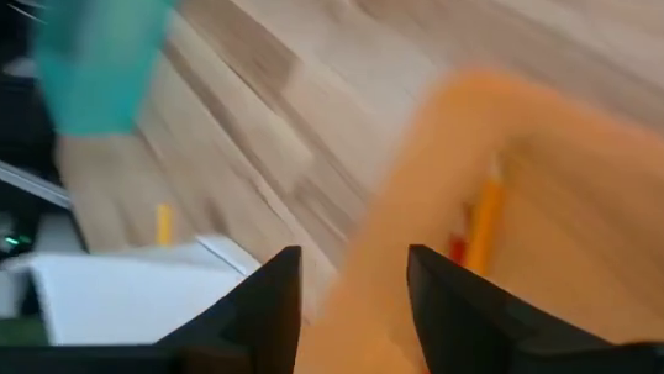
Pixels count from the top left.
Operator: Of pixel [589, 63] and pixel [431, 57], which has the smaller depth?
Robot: Pixel [589, 63].
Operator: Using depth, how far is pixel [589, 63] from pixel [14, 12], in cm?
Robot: 113.5 centimeters.
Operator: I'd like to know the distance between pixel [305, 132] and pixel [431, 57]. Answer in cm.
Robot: 9.6 centimeters.
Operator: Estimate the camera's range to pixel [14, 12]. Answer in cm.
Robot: 87.5 centimeters.
